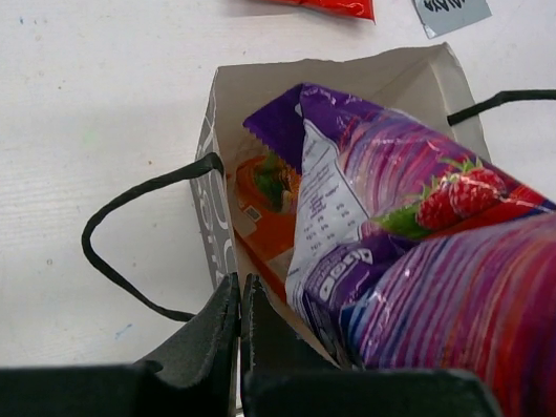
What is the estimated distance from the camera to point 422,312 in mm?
75

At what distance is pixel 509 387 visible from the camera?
2.51 inches

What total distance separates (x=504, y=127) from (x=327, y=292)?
16.80 inches

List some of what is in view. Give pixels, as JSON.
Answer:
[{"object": "orange packet", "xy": [263, 204]}]

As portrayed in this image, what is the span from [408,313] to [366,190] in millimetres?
32

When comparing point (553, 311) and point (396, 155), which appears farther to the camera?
point (396, 155)

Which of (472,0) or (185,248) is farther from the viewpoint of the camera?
(472,0)

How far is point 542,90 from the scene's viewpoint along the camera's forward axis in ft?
1.49

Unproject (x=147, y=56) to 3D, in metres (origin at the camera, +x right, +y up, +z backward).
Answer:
(-0.114, 0.133, -0.354)

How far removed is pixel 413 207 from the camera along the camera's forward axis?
8.8cm

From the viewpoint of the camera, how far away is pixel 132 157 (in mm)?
341

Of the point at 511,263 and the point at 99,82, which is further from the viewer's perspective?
the point at 99,82

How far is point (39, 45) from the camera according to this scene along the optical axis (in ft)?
1.09

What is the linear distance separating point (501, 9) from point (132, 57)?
0.40 m

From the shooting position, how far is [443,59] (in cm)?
17.9

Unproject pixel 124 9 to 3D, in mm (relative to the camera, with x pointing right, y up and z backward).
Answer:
(-135, 173, -353)

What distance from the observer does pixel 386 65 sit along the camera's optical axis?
0.19 meters

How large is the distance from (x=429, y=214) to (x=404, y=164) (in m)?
0.01
